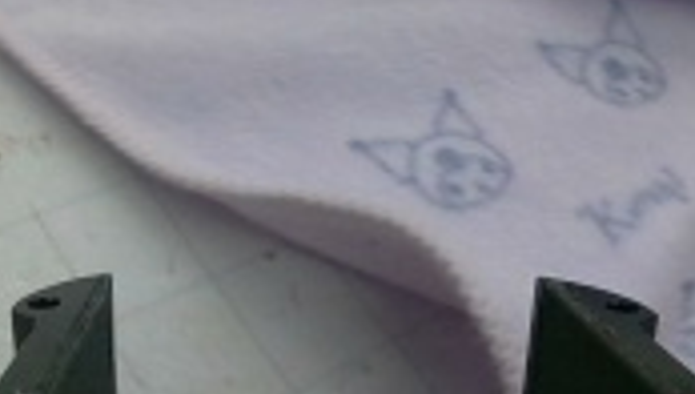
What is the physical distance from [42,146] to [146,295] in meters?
0.036

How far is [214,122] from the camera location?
149mm

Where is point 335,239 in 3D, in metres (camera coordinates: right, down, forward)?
(-0.002, 0.007, 0.138)

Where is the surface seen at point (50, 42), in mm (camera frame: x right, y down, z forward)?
(-56, -29, 162)

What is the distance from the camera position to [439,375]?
0.451ft

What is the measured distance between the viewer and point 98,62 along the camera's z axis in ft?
0.521

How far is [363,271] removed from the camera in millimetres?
142

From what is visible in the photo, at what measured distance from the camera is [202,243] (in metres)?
0.144

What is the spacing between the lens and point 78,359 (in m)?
0.078

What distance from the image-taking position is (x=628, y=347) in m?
0.083

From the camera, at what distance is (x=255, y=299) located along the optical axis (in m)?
0.140

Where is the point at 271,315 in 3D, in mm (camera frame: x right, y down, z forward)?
(-12, 19, 139)

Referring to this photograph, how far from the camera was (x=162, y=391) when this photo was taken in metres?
0.125
